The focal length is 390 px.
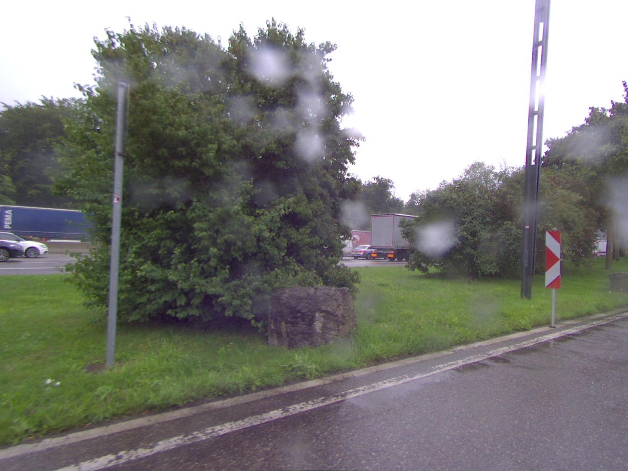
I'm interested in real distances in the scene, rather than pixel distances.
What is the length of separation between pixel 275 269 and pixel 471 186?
10.5 meters

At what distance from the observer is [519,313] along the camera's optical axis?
721 centimetres

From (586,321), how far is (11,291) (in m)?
13.2

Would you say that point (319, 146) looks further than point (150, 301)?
Yes

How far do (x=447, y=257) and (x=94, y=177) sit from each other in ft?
37.0

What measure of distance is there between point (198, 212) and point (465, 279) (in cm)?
1068

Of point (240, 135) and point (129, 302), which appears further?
point (129, 302)

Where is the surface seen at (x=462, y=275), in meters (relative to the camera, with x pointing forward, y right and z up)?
(13.67, 5.31, -1.38)

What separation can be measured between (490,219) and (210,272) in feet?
38.9

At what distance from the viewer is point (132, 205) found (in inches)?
227

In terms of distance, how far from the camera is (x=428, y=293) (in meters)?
10.0

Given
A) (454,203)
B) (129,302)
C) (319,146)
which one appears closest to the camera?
(129,302)

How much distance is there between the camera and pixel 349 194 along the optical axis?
773cm

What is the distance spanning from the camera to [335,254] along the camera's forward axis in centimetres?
766

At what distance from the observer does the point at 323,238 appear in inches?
285

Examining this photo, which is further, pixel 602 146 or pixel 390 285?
pixel 602 146

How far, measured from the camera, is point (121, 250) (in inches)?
232

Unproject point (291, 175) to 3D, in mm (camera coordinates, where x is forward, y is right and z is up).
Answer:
(6821, -405, 1009)

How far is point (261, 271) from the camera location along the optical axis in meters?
5.77

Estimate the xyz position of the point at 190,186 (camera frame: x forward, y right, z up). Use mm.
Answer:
(5680, -1796, 686)

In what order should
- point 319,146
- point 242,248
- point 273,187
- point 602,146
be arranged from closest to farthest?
point 242,248, point 319,146, point 273,187, point 602,146

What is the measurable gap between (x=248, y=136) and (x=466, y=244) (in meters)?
10.3

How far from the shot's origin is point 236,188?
532 cm
